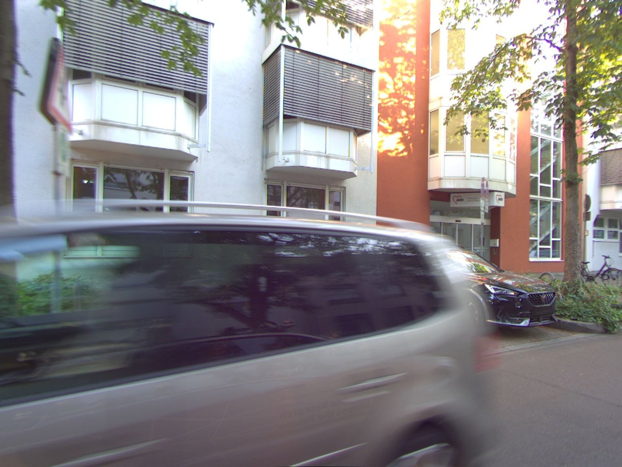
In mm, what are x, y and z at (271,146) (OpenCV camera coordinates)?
(-1090, -2314, 10635)

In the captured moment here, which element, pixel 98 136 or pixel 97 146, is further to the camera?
pixel 97 146

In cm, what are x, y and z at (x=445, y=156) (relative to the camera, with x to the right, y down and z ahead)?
(486, -267, 1371)

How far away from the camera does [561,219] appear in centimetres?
823

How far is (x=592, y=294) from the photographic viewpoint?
7898mm

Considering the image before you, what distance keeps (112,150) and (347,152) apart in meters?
5.96

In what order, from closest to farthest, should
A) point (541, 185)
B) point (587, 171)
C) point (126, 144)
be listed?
point (126, 144)
point (587, 171)
point (541, 185)

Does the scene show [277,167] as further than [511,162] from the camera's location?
No

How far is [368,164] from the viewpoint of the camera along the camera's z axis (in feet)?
36.3

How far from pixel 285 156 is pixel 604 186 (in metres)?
18.4

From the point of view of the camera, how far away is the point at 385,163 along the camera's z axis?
43.9 ft

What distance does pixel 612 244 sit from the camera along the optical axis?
2115cm

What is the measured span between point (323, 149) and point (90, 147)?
566 cm

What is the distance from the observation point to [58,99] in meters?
3.63

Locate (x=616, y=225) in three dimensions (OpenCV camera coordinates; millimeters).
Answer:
(17604, -406, 21487)

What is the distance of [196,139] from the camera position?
1007cm

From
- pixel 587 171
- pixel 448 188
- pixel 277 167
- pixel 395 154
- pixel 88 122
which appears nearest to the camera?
pixel 88 122

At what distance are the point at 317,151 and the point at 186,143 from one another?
3385 millimetres

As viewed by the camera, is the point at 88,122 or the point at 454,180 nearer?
the point at 88,122

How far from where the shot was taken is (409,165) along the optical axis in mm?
13889

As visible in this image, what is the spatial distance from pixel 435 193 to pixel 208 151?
28.3 feet

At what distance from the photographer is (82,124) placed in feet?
26.3

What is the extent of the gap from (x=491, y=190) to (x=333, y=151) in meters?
6.92
